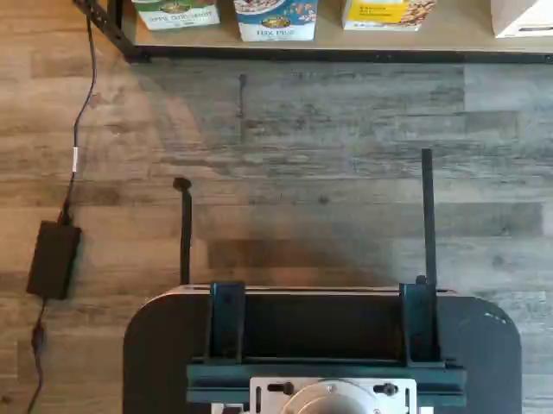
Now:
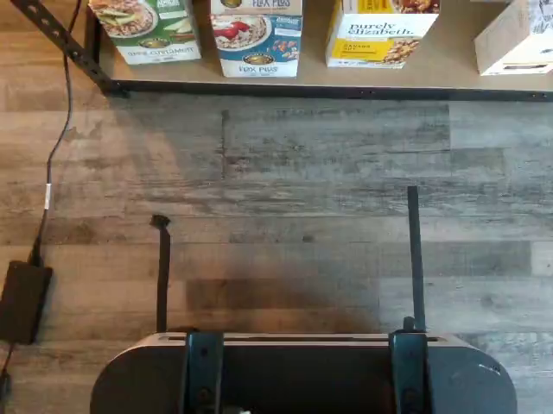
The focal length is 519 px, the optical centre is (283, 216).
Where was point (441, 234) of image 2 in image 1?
[454, 195]
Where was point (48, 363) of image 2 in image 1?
[80, 317]
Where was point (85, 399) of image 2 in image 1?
[115, 350]
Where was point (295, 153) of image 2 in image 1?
[311, 117]
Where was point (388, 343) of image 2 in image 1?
[399, 293]
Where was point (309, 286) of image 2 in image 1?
[325, 246]
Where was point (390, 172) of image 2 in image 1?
[404, 135]
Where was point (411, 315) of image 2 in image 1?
[424, 272]
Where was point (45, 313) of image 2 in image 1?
[75, 271]
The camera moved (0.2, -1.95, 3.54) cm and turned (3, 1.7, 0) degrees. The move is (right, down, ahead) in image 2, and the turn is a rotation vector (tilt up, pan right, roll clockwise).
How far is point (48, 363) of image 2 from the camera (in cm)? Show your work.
Same point in image 1: (80, 317)
Lens distortion: small
Without the rotation = (80, 317) rotated by (-3, -1.7, 0) degrees = (60, 347)
Parallax in y = 347 - 363 = -16 px
Pixels from centre = 347 - 216 = 131 px
Depth = (focal length * move down - pixels from centre * move ahead) / parallax = (519 * (-1.95) - 131 * 3.54) / (-16) = (-1012.05 - 463.74) / (-16) = -1475.79 / (-16) = 92.2 cm
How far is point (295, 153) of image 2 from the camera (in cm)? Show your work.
Same point in image 1: (311, 117)
Lens distortion: small
Without the rotation = (311, 117) rotated by (-3, -1.7, 0) degrees = (295, 145)
Parallax in y = 145 - 153 = -8 px, too small to triangulate
Depth ≈ 96.5 cm
